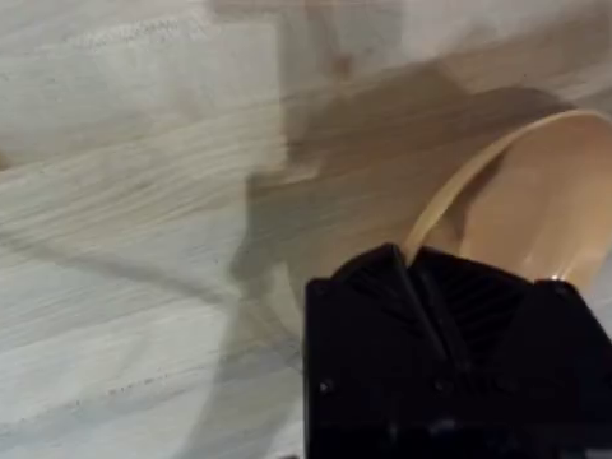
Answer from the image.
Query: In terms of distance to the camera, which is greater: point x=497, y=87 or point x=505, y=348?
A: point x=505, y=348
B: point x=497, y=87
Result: B
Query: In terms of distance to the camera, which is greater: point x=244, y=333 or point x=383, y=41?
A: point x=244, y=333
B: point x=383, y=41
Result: A
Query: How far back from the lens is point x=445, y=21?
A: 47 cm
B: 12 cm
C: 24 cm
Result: C
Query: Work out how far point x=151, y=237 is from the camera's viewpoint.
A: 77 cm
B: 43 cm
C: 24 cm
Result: C
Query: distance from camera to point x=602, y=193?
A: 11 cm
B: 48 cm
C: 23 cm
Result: C
